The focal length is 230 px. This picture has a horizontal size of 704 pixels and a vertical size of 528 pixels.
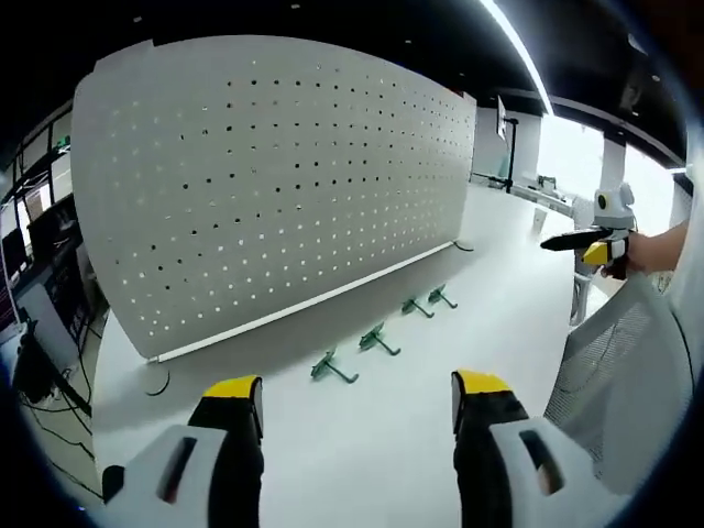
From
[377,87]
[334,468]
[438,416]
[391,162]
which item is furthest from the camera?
[391,162]

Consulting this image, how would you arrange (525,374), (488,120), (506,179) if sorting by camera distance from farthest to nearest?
1. (488,120)
2. (506,179)
3. (525,374)

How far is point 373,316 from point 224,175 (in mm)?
269

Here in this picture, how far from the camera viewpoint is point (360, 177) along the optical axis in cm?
31.1

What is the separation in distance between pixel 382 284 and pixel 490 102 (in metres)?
5.787

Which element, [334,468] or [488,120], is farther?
[488,120]

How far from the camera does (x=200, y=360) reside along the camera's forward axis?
9.44 inches

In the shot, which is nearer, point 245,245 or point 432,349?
point 245,245

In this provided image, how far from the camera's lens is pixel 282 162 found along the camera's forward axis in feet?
0.770

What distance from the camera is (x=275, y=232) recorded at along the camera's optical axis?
0.881 feet

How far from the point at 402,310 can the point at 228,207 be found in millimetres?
277

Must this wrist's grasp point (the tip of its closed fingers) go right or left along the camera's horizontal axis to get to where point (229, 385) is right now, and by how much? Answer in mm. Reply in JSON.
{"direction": "left", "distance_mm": 54}

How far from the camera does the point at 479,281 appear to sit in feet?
1.390

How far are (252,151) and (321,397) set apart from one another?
0.272 m

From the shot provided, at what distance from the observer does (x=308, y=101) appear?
0.707ft

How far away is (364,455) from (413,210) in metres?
0.391

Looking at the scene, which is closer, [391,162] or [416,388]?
[416,388]

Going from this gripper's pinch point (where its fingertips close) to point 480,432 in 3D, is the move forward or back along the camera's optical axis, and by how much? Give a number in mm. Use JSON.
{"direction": "back", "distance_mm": 68}

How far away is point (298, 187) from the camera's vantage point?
26.4 cm

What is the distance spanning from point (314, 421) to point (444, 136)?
0.508 metres

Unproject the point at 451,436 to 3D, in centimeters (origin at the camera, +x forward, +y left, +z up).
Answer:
(17.4, -9.6, -16.7)

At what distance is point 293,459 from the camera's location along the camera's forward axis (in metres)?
0.155

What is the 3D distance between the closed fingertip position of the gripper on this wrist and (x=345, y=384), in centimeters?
13.5

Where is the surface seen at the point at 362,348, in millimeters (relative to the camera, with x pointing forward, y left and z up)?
(283, -9, -100)

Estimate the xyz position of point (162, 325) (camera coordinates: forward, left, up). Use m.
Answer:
(0.210, 0.240, -0.070)

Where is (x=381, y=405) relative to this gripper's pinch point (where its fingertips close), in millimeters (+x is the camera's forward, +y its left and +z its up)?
(88, -30, -91)

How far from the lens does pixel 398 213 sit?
394 millimetres
